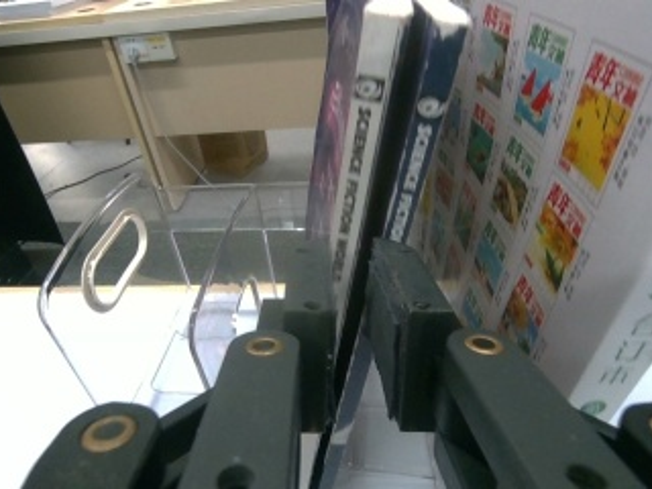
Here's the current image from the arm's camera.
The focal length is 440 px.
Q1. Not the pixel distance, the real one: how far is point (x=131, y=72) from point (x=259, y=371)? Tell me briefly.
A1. Going straight from point (x=131, y=72) to point (x=259, y=371) covers 63.7 in.

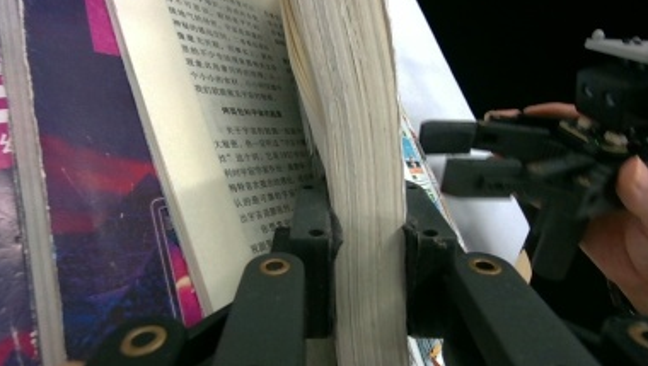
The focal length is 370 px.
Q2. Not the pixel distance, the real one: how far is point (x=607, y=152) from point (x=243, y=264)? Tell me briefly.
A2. Going straight from point (x=607, y=152) to point (x=243, y=264) covers 8.5 in.

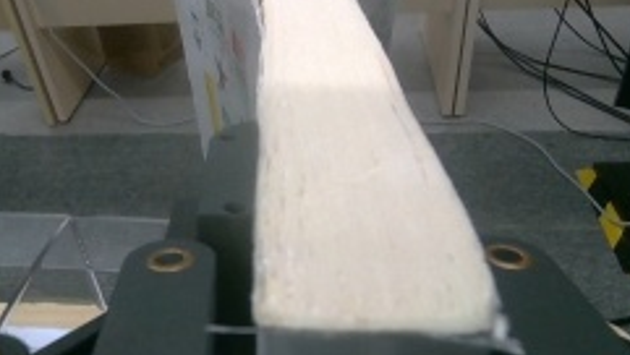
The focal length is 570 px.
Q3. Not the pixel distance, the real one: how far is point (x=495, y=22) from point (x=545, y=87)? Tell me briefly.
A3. Going straight from point (x=495, y=22) to point (x=545, y=87) covers 16.0 in.

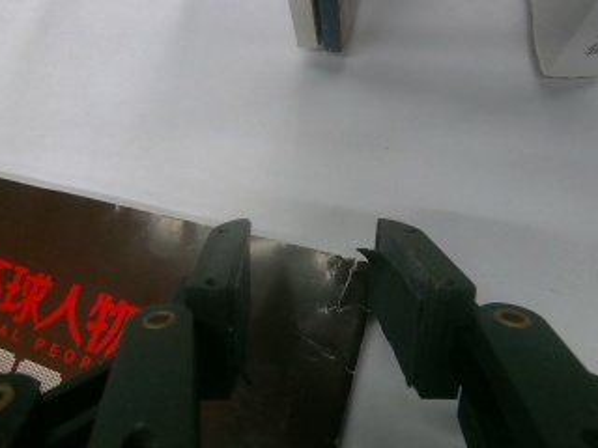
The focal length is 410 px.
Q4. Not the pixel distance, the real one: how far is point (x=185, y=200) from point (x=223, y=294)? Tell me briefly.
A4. Going straight from point (x=185, y=200) to point (x=223, y=294) covers 3.1 in.

